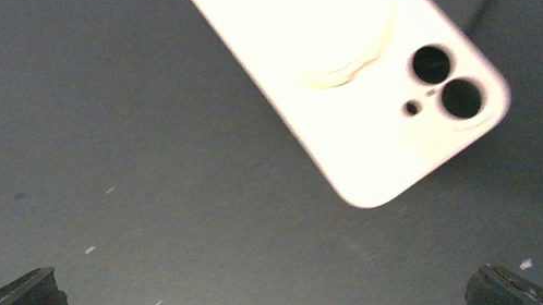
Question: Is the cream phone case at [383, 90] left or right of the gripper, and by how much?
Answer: 0.047m right.

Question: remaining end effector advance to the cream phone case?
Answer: Approximately 0.093m.

